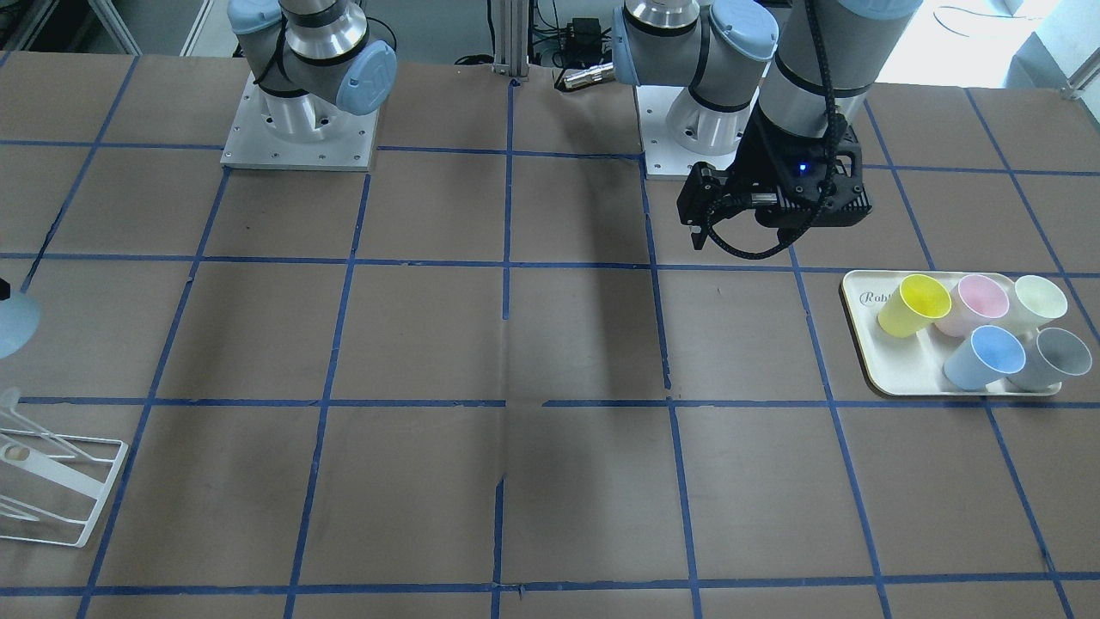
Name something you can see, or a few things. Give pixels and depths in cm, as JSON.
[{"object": "pink plastic cup", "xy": [975, 300], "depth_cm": 92.1}, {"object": "yellow plastic cup", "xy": [918, 300], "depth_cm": 92.1}, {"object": "grey plastic cup", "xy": [1053, 358], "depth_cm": 87.5}, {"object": "blue plastic cup on tray", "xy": [988, 353], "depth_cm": 87.3}, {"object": "aluminium frame post", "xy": [511, 17], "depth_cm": 109.3}, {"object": "white wire cup rack", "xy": [52, 490], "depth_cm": 76.1}]
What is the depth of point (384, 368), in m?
0.871
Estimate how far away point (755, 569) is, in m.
0.753
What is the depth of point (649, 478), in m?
0.807
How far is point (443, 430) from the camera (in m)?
0.829
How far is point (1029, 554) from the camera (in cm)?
78.0
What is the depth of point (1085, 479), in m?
0.832
